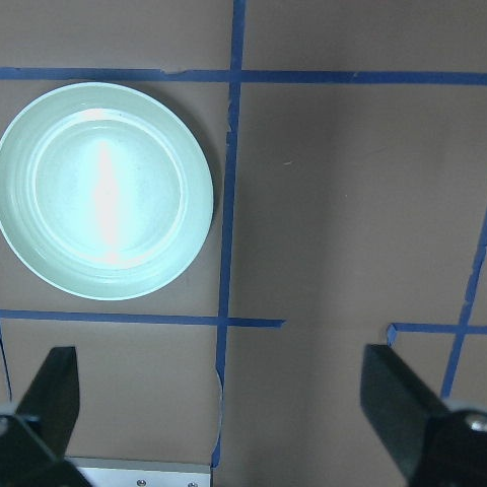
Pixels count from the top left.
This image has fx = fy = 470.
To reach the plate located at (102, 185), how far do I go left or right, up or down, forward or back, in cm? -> Left by 9.2 cm, up by 3.3 cm and forward by 28.4 cm
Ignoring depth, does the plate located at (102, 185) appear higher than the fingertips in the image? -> Yes
